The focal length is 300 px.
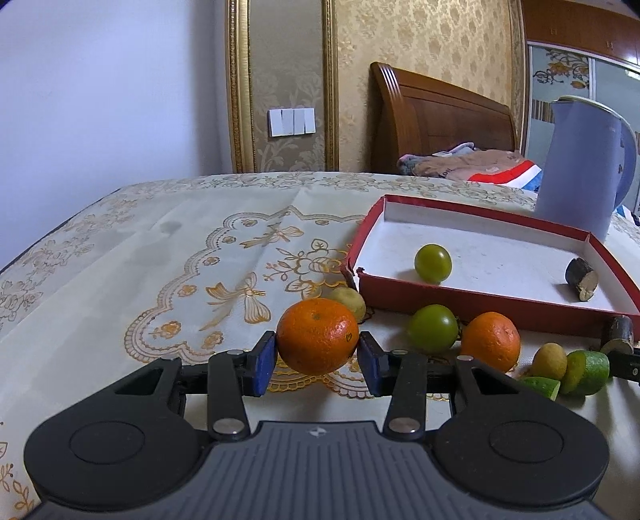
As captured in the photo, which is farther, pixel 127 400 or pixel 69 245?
pixel 69 245

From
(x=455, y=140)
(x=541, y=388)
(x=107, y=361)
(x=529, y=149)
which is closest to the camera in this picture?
(x=541, y=388)

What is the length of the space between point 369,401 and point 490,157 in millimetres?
1630

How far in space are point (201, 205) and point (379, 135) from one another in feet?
3.108

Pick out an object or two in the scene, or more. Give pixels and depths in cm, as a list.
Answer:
- orange (318, 336): 13.4 cm

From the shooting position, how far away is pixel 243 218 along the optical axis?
40.3cm

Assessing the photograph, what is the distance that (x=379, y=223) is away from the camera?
0.352 meters

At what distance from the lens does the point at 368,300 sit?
22.4 cm

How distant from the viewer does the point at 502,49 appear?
5.433 ft

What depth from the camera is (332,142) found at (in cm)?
102.5

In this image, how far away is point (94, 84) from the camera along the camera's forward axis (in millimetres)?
509

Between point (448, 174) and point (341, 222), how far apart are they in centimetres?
79.9

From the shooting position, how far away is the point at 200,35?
658mm

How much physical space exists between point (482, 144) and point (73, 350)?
208.1 centimetres

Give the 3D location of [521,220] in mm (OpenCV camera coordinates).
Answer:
(268, -60, 323)

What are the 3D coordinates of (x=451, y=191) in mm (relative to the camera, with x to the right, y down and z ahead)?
(257, -143, 518)

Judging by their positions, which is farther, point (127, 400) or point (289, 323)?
point (289, 323)

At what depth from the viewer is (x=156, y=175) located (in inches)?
30.62
